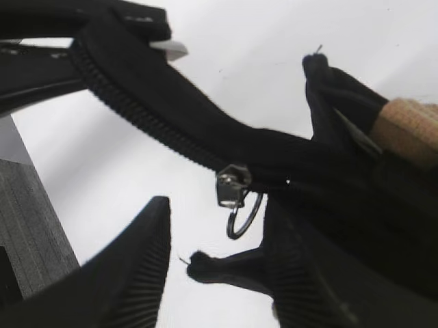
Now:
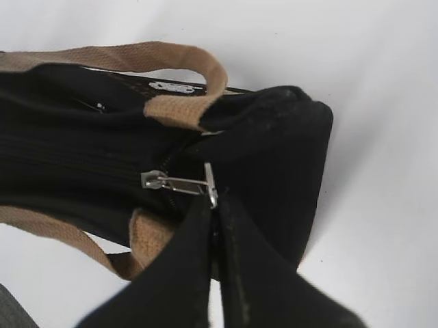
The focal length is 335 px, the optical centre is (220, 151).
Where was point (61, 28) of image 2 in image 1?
[294, 48]
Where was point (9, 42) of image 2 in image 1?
[221, 49]
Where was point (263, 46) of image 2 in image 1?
out of view
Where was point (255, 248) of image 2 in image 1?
on the gripper
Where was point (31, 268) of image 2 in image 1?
[185, 316]
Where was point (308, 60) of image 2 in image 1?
out of view
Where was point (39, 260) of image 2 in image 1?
[198, 310]
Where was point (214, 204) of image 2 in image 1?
on the gripper
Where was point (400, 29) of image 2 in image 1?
out of view
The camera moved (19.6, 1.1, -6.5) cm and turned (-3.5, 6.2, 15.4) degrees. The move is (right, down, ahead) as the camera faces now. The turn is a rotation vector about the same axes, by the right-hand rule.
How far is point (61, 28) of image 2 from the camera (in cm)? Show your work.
In image 1: (294, 48)
Lens distortion: small
With the camera's turn undone = (294, 48) rotated by (3.5, -6.2, -15.4) degrees = (226, 16)
Disparity in x = 226 - 61 = 165 px
Pixels from centre = 226 - 220 = 6 px
Depth = (focal length · move right - pixels from centre · move ahead) / disparity = (335 · 19.6 - 6 · (-6.5)) / 165 = (6566 - (-39)) / 165 = 6605 / 165 = 40.0 cm
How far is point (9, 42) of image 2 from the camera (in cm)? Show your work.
In image 1: (221, 49)
Lens distortion: small
With the camera's turn undone = (221, 49) rotated by (3.5, -6.2, -15.4) degrees = (154, 34)
Disparity in x = 154 - 9 = 145 px
Pixels from centre = 154 - 220 = -66 px
Depth = (focal length · move right - pixels from centre · move ahead) / disparity = (335 · 19.6 - (-66) · (-6.5)) / 145 = (6566 - 429) / 145 = 6137 / 145 = 42.3 cm
